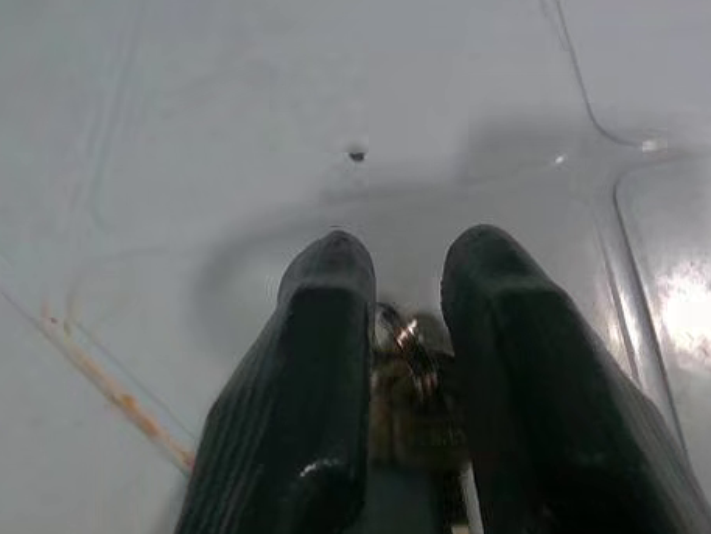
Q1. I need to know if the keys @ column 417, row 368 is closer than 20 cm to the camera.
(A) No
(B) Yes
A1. (B) Yes

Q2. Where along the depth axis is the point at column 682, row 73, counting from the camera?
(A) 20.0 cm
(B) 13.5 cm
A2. (B) 13.5 cm

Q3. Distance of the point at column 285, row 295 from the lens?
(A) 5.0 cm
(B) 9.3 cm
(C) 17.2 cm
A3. (B) 9.3 cm

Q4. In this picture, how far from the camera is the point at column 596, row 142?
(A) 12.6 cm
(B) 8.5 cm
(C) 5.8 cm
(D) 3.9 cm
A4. (A) 12.6 cm

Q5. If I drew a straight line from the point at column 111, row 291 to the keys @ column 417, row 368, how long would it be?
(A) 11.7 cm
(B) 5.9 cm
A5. (B) 5.9 cm

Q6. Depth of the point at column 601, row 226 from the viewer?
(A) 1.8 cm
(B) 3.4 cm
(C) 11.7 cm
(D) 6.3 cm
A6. (C) 11.7 cm

